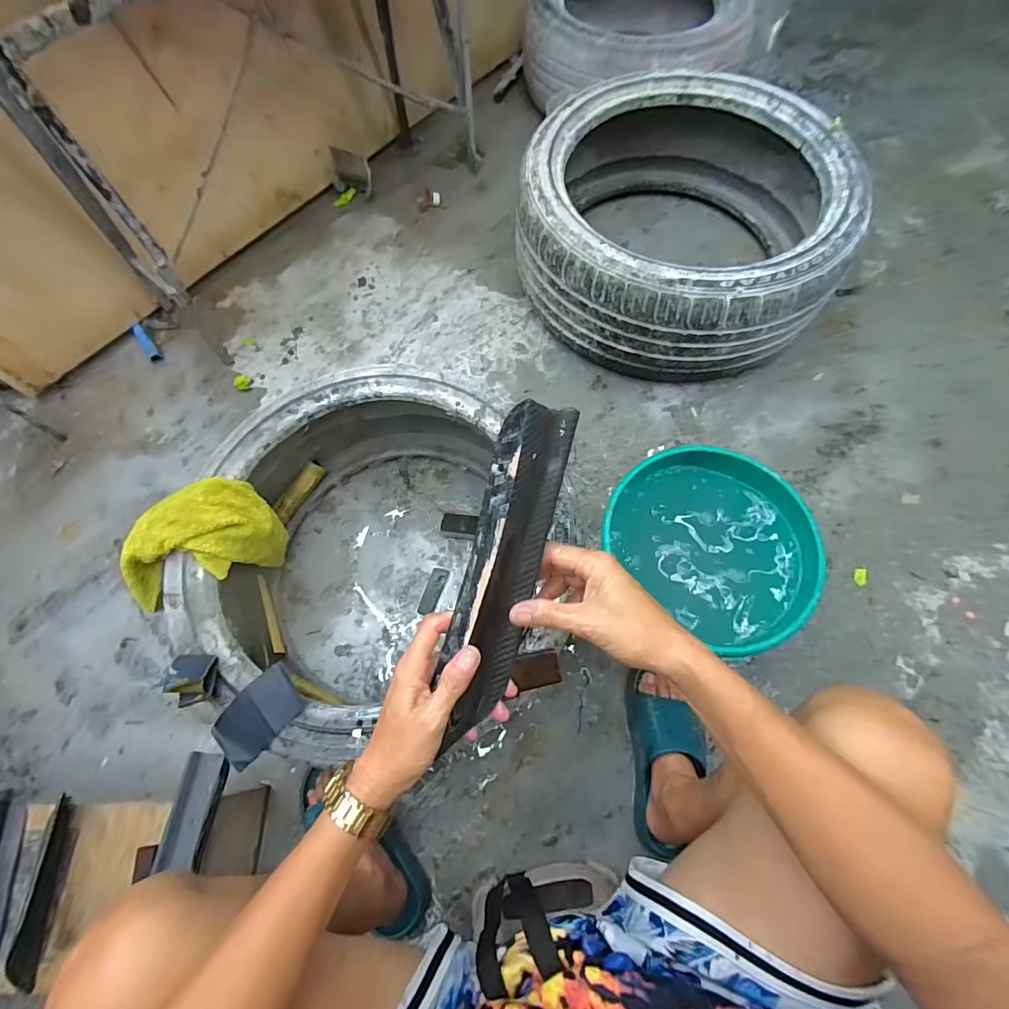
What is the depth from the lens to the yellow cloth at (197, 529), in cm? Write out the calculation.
Edge pixels: (121, 575), (279, 516)
Physical size across the line of sight ≈ 25.4 cm
Size in the image = sqrt((279 - 121)^2 + (575 - 516)^2) = 169 px
Focal length ≈ 480 px
Distance from the camera = focal length * physical size / size in the image = 480 * 25.4 / 169 = 72.1 cm
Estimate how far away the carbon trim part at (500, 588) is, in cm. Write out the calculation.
Edge pixels: (536, 401), (444, 753)
Physical size across the line of sight ≈ 27.9 cm
Size in the image = sqrt((536 - 444)^2 + (753 - 401)^2) = 364 px
Distance from the camera = focal length * physical size / size in the image = 480 * 27.9 / 364 = 36.8 cm
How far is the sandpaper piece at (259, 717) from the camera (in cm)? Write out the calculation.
Edge pixels: (292, 682), (222, 752)
Physical size across the line of sight ≈ 12.2 cm
Size in the image = sqrt((292 - 222)^2 + (752 - 682)^2) = 99 px
Distance from the camera = focal length * physical size / size in the image = 480 * 12.2 / 99 = 59.2 cm
